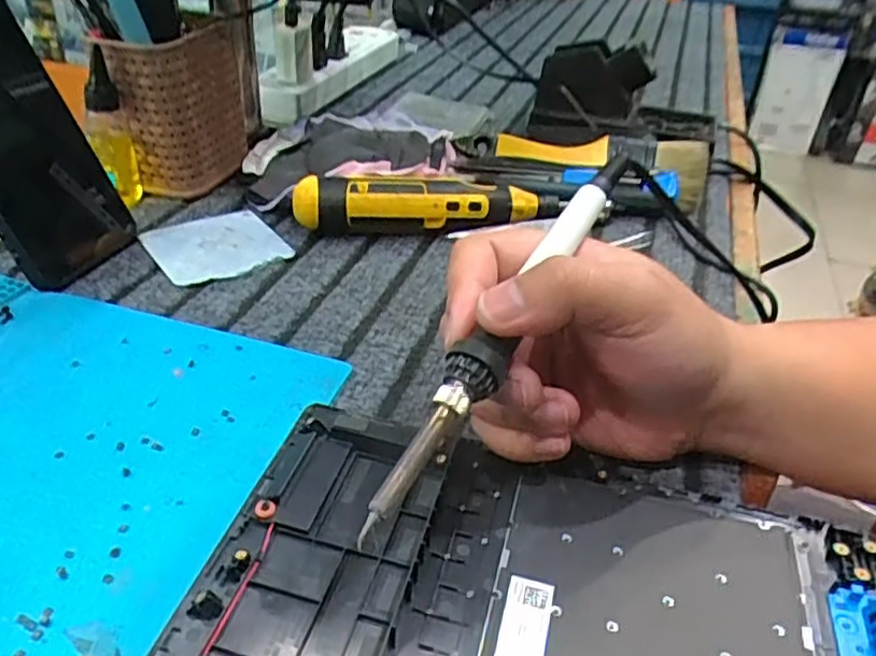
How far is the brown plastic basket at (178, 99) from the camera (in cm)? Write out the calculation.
Edge pixels: (166, 42), (188, 199)
True size ≈ 11.3 cm
Size in the image = √((188 − 166)² + (199 − 42)²) = 159 px
Focal length ≈ 700 px
Depth = focal length × true size ÷ size in the image = 700 × 11.3 ÷ 159 = 49.7 cm
